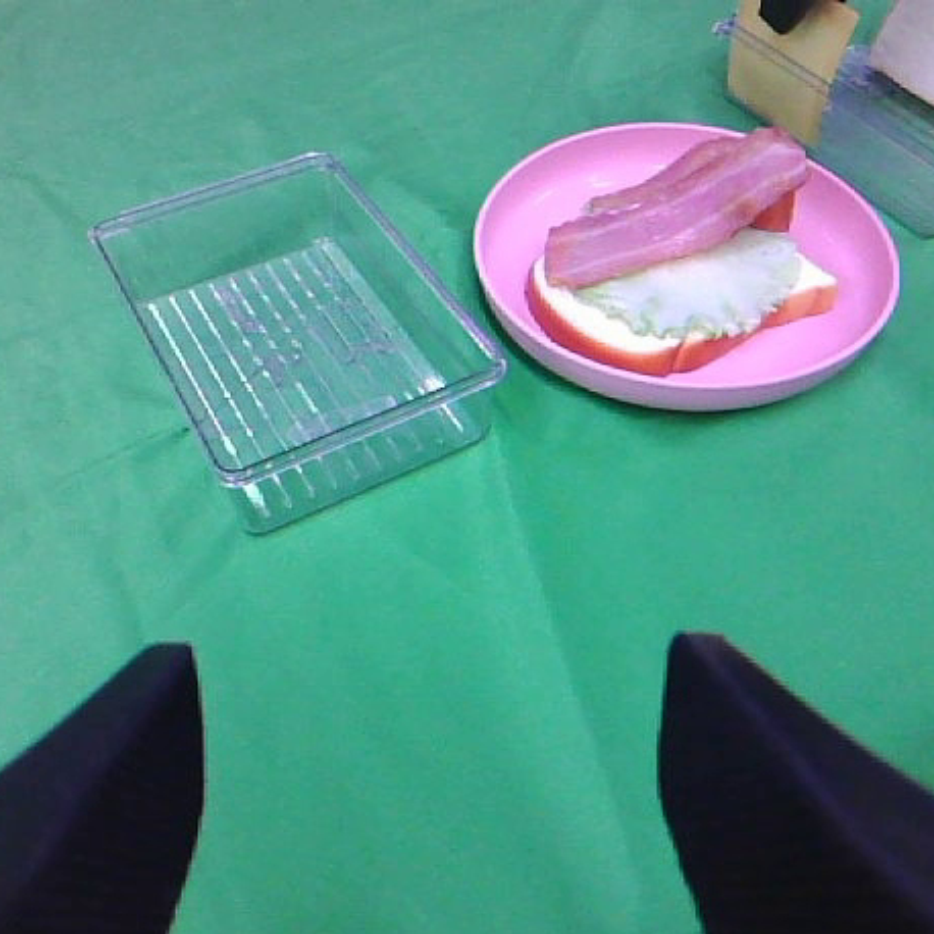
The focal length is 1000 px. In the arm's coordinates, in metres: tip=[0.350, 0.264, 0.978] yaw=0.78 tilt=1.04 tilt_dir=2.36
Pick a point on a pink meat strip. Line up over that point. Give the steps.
Pink meat strip: pixel (718, 198)
Spot straight below the gripper: below the picture
Offset right in the picture ≈ 0.146 m
Offset up in the picture ≈ 0.356 m
Picture right, in the arm's axes = (cos(yaw), sin(yaw)) = (cos(0.78), sin(0.78)) = (0.711, 0.703)
Picture up, in the arm's axes = (-sin(yaw), cos(yaw)) = (-0.703, 0.711)
Move = offset right × picture right + offset up × picture up = 0.146 × (0.711, 0.703) + 0.356 × (-0.703, 0.711) = (-0.146, 0.356) m
Goal = tip + move = (0.350, 0.264) + (-0.146, 0.356) = (0.204, 0.620) m
Distance to move = √((-0.146)² + 0.356²) = 0.385 m
Lined up already (within 0.02 m)? 0.385 ≥ 0.02, so no
